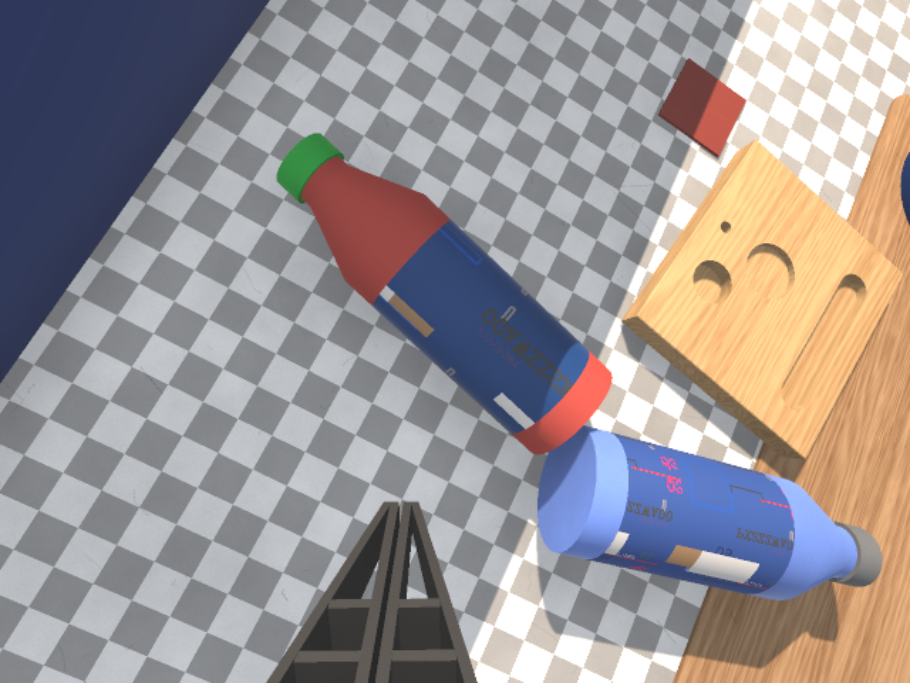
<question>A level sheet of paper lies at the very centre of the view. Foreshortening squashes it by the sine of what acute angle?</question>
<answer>75°.</answer>
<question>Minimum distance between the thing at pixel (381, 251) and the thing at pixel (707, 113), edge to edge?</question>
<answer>159 mm.</answer>
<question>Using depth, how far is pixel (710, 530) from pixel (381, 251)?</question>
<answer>184 mm.</answer>
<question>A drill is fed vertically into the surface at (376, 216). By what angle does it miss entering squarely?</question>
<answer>24°.</answer>
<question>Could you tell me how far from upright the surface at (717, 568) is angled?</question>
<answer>51°.</answer>
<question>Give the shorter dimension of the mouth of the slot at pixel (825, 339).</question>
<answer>19 mm.</answer>
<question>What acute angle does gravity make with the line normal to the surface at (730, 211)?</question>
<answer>0°.</answer>
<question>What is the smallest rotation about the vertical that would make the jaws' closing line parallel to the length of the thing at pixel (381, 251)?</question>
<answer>42°.</answer>
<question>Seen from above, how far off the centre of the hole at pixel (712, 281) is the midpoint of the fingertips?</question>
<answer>211 mm.</answer>
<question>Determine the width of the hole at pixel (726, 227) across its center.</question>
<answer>7 mm.</answer>
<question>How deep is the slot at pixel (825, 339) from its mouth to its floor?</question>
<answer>7 mm.</answer>
